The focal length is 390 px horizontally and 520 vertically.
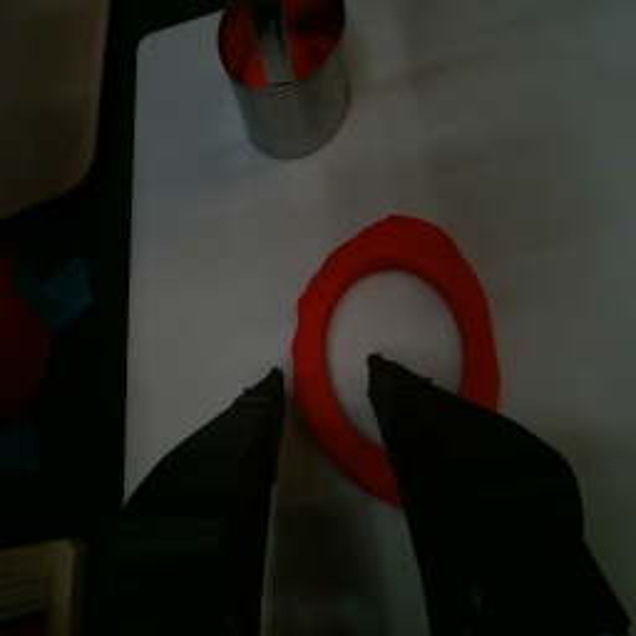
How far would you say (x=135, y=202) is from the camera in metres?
0.19

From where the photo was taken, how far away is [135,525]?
7.0cm

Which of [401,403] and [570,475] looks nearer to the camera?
[570,475]

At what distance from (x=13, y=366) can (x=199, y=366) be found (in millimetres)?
76

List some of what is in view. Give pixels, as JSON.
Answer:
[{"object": "dough ring", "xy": [398, 242]}]

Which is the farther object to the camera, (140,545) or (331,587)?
(331,587)

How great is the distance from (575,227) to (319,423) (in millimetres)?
117

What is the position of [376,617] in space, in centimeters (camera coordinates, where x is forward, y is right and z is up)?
(13.0, 2.0, -7.5)

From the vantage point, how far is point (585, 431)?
0.13 m

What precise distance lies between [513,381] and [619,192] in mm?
75

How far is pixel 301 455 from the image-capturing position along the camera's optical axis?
14.8 centimetres

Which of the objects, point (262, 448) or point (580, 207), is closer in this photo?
point (262, 448)

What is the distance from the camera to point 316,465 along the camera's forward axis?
146 mm

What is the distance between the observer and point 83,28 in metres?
0.23

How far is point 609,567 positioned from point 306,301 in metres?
0.12

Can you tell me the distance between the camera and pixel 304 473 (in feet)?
0.48

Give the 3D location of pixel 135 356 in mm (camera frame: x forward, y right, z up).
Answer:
(167, -79, -12)

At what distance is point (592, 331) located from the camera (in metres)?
0.14
